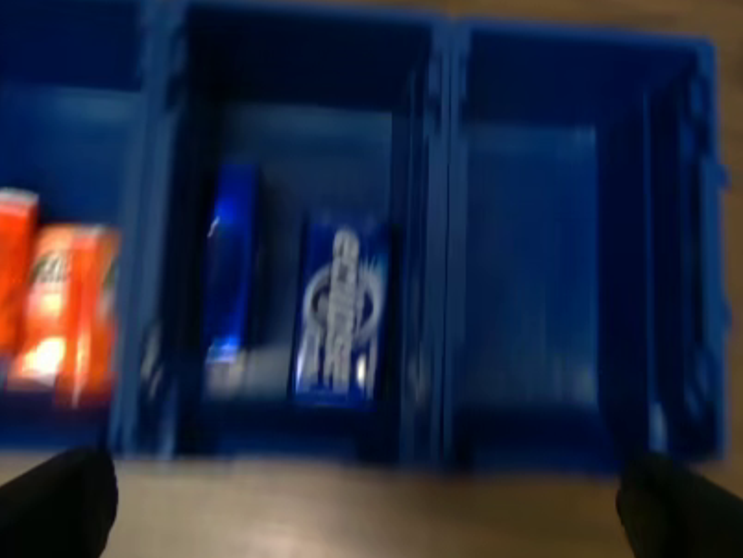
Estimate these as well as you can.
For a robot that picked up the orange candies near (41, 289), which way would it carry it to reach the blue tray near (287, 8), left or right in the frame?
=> right
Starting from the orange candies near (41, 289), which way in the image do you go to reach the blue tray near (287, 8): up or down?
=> up
